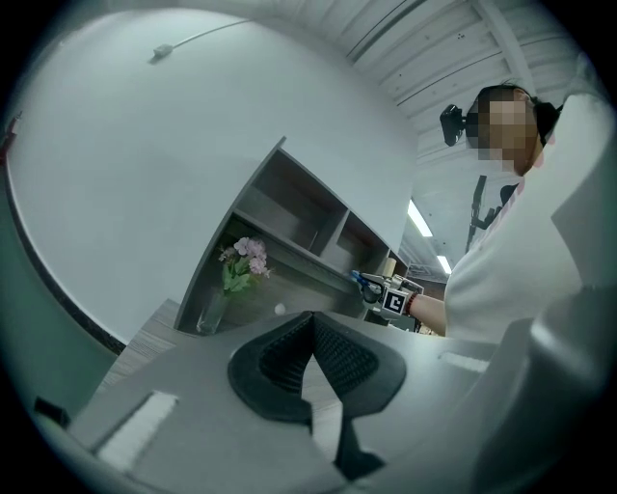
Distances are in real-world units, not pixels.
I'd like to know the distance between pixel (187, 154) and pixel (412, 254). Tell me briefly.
About 4.96 meters, straight-line.

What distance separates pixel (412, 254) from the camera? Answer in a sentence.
That's 3.84 meters.

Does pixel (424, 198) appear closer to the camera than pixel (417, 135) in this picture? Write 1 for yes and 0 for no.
0

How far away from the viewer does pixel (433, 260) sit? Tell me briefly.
Looks like 3.47 meters.

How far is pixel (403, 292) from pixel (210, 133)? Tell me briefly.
Just about 0.83 meters.

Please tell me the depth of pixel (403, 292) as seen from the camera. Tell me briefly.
0.32 meters or so.

